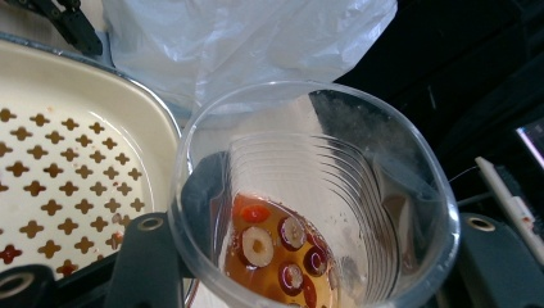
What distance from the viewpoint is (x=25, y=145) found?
130 mm

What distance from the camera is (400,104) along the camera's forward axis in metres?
1.54

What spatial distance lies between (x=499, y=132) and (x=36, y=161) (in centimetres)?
214.0

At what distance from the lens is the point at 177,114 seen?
0.963ft

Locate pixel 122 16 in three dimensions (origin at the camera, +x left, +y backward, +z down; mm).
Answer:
(119, -221, -110)

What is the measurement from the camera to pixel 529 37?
4.236ft

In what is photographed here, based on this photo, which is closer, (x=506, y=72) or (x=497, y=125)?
(x=506, y=72)

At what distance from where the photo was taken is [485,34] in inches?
49.89

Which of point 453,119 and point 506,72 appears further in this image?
point 453,119

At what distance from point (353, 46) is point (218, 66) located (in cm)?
12.0

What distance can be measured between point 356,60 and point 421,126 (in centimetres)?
159.9

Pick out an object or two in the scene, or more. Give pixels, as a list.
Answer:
- cup [313, 198]

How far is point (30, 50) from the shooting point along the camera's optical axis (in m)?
0.13

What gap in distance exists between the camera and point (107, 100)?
0.514 ft

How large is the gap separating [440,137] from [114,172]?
1990mm

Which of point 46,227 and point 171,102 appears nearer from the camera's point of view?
point 46,227

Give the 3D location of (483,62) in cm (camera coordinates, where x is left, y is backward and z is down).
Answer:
(-105.0, -137.3, -45.4)

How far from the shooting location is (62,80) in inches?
5.60
